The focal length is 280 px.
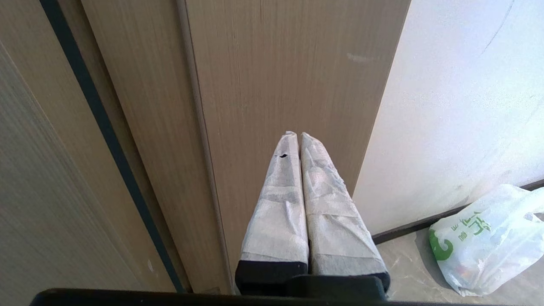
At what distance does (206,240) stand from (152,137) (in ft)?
0.606

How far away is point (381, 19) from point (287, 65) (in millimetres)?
91

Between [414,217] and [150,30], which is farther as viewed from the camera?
[414,217]

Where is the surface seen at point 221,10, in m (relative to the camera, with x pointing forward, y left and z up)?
(0.198, 0.036, 0.100)

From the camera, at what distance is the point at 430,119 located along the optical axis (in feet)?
2.022

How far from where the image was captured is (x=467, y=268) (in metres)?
0.741

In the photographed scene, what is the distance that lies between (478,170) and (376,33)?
833mm

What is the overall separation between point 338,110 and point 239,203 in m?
0.152

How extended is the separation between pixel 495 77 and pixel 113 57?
0.727 m

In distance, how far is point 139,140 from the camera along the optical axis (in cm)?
25.6

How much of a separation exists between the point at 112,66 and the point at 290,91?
0.145 meters

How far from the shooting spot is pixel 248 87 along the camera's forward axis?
23.9 centimetres

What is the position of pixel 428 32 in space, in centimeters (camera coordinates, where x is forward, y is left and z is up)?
(47.2, -26.5, 20.3)

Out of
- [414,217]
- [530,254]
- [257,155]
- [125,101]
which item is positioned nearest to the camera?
[125,101]

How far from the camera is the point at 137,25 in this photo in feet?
0.655

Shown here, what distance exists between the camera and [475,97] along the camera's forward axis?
0.623 meters

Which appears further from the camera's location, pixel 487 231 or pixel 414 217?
pixel 414 217

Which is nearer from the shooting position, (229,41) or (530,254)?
(229,41)

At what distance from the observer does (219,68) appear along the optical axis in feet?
0.727

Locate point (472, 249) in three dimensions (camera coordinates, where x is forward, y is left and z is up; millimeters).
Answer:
(734, -536, -259)

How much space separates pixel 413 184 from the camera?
0.770 metres

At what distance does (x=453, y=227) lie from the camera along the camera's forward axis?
809 mm

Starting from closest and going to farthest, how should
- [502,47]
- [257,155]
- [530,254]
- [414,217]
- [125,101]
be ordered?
[125,101]
[257,155]
[502,47]
[530,254]
[414,217]
